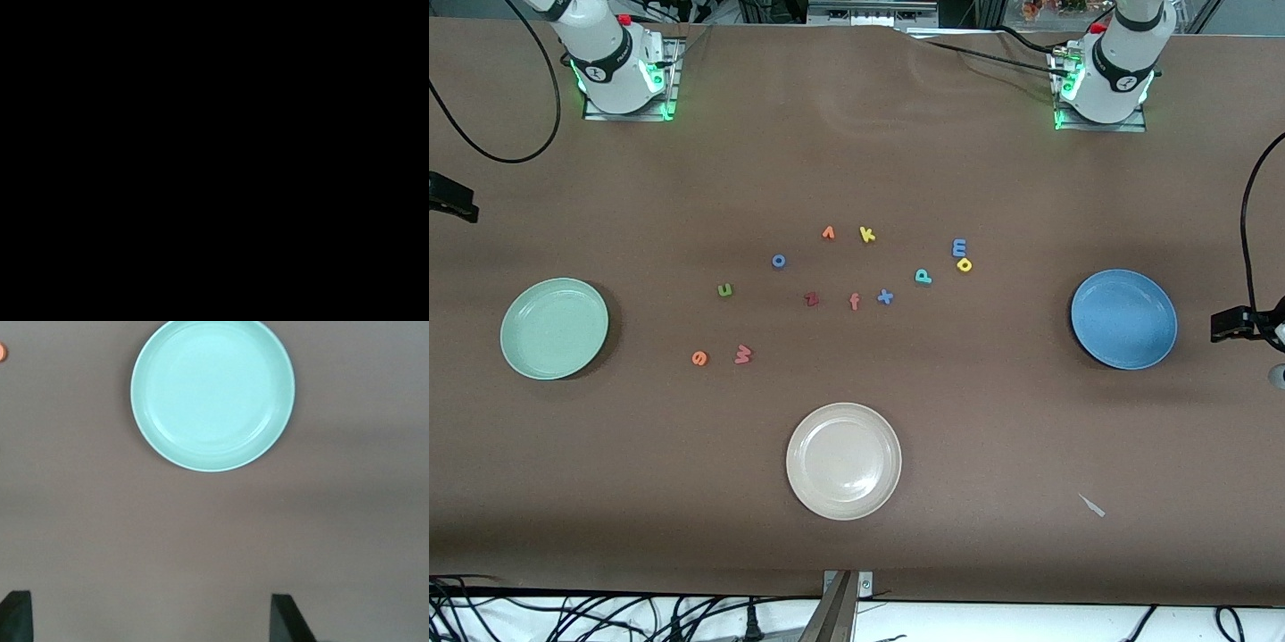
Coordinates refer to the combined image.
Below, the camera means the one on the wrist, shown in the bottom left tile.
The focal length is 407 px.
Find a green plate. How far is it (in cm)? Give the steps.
Position in the image: (213, 390)
Opposite edges: (130, 390), (294, 390)
Size in the image = 294 - 130 = 164 px
Real size ≈ 19.9 cm
Depth = focal length * real size / size in the image = 407 * 19.9 / 164 = 49.4 cm
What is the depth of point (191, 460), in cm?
52.5
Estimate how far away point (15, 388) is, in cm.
51.7
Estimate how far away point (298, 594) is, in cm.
59.7
